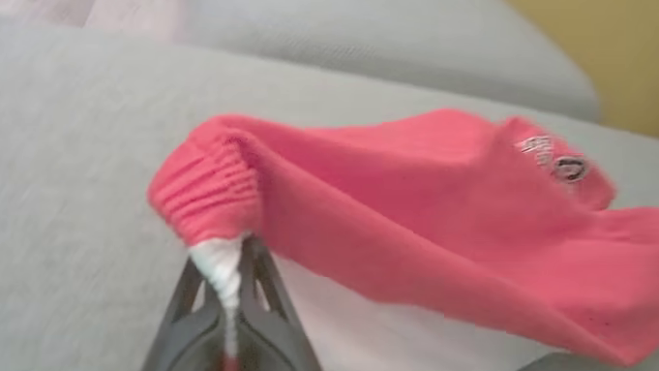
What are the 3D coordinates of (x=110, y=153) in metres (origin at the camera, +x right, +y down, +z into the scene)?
(-0.112, -0.017, 0.230)

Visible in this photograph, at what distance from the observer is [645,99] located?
0.78 metres

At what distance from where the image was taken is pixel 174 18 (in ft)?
4.21

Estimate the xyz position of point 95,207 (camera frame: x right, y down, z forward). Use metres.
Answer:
(-0.105, 0.010, 0.199)

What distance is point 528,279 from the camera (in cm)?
21.1

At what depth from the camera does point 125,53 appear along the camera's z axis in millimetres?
326

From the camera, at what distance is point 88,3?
47.20 inches

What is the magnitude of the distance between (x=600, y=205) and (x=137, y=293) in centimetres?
27.2

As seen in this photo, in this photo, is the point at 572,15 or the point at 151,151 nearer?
the point at 151,151

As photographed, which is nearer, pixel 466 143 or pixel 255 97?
pixel 466 143

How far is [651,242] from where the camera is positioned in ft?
0.80

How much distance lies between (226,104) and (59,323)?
18.4cm

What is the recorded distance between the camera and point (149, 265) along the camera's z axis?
18.7 centimetres

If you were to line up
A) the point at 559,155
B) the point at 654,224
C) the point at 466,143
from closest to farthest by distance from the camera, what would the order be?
the point at 466,143 → the point at 654,224 → the point at 559,155

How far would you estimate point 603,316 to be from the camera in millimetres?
210

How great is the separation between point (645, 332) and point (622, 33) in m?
0.73

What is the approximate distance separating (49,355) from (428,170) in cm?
14.8

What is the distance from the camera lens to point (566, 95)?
71.2 centimetres

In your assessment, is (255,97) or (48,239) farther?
(255,97)

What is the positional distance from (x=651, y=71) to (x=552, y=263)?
26.96 inches

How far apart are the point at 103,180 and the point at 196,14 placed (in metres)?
0.65

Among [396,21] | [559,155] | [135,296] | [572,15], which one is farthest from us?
[572,15]

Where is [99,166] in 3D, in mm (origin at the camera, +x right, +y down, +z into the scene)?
(-114, -10, 220)
